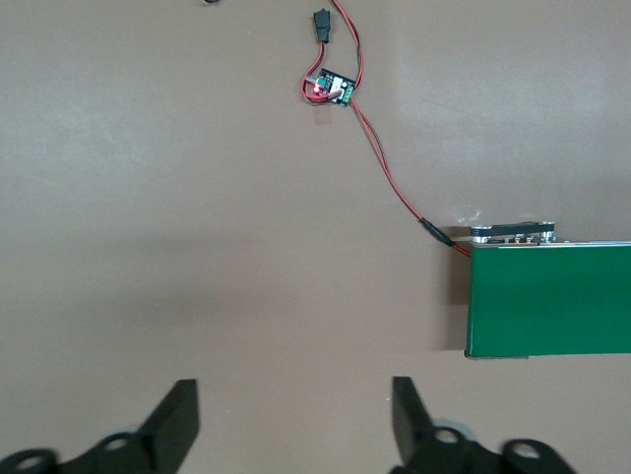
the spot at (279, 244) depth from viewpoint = 568 mm
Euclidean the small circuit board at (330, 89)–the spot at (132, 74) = 267 mm
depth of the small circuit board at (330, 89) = 522 mm
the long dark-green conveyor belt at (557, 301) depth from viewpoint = 501 mm
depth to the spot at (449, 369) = 596 mm
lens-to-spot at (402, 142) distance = 542 mm
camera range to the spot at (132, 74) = 532 mm
